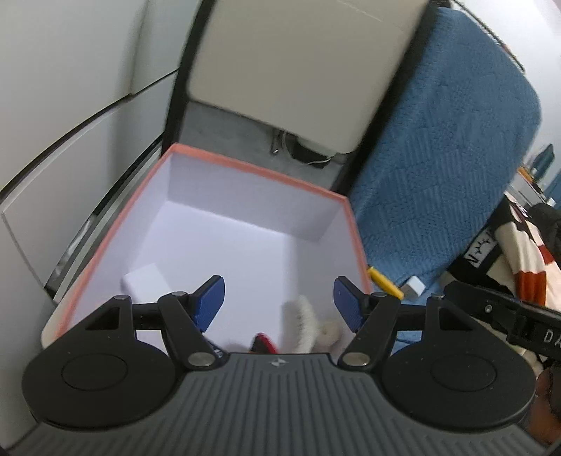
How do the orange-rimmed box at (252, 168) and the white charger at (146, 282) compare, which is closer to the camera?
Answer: The white charger is closest.
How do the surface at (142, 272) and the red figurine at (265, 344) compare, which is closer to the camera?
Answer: The red figurine at (265, 344) is closest.
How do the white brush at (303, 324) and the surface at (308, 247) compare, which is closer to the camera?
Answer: The white brush at (303, 324) is closest.
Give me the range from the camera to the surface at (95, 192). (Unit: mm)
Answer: About 489 mm from the camera.
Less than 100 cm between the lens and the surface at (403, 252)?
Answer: yes
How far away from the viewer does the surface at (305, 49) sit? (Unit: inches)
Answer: 14.3 in from the camera.
